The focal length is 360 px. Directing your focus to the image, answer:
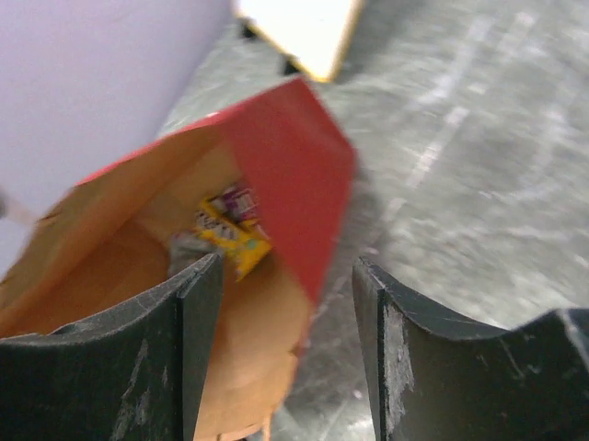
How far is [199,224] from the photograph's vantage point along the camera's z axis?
487 millimetres

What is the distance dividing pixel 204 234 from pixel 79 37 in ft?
1.30

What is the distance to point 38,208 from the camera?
0.66 m

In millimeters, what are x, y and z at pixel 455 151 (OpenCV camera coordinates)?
(156, -68, 366)

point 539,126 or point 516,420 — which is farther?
point 539,126

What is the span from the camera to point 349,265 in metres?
0.39

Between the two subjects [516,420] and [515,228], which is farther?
[515,228]

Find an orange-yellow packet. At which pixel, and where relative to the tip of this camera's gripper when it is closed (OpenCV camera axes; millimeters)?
(237, 241), offset (-76, 12, 302)

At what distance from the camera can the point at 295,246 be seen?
22.7cm

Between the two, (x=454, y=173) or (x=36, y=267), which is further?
(x=454, y=173)

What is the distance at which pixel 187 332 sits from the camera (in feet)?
0.33

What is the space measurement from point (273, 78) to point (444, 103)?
0.27 metres

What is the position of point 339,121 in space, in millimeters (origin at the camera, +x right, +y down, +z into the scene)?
(48, -122, 459)

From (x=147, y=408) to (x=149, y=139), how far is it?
73.1 centimetres

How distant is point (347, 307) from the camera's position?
0.38m

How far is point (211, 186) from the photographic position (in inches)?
18.99

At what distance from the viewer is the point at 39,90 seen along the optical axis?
0.57 m

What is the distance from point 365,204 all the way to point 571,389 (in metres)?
0.37
